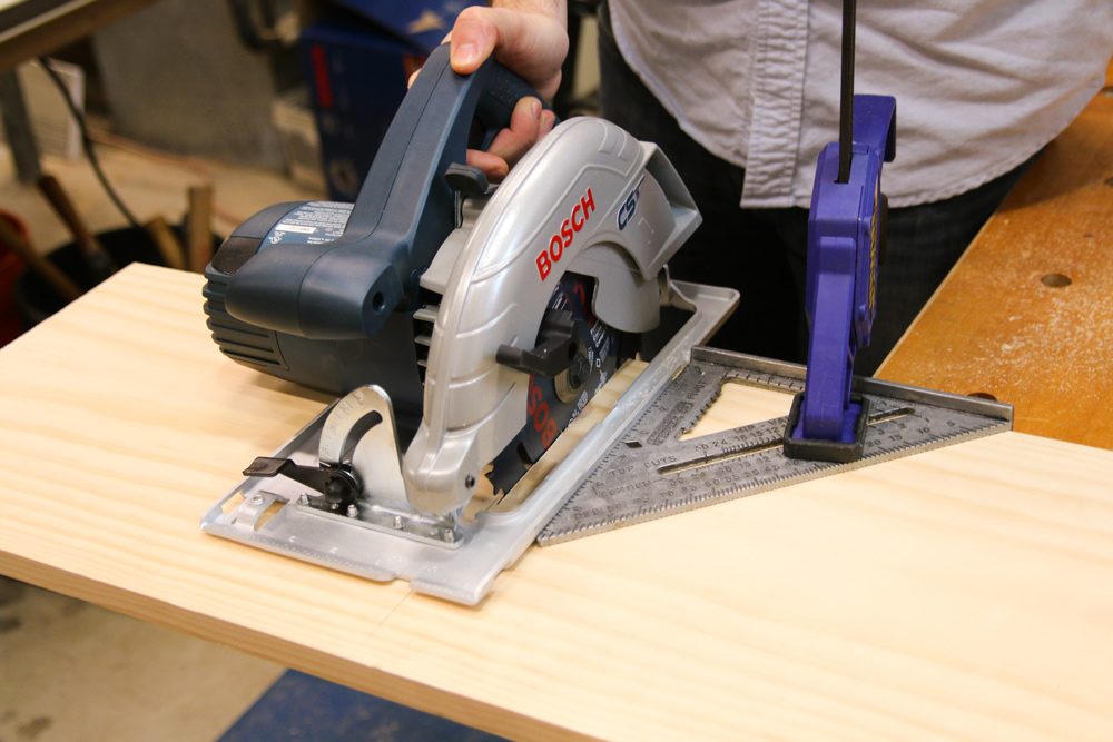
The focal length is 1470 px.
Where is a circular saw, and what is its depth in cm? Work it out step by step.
Location: (447, 330)
Endpoints: (278, 548), (612, 126)
Size in the image = √((612 - 278)² + (548 - 126)²) = 538 px
True size ≈ 25.2 cm
Depth = focal length · true size / size in the image = 1470 · 25.2 / 538 = 68.9 cm
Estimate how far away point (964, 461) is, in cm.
70.0
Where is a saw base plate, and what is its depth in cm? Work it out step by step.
Location: (478, 535)
Endpoints: (206, 531), (736, 304)
Size in the image = √((736 - 206)² + (531 - 304)²) = 577 px
True size ≈ 26.9 cm
Depth = focal length · true size / size in the image = 1470 · 26.9 / 577 = 68.5 cm
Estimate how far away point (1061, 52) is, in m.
0.815
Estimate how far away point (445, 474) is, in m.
0.641
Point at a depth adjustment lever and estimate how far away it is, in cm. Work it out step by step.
Location: (312, 478)
Endpoints: (252, 462), (358, 493)
Size in the image = √((358 - 252)² + (493 - 462)²) = 110 px
True size ≈ 5.2 cm
Depth = focal length · true size / size in the image = 1470 · 5.2 / 110 = 69.5 cm
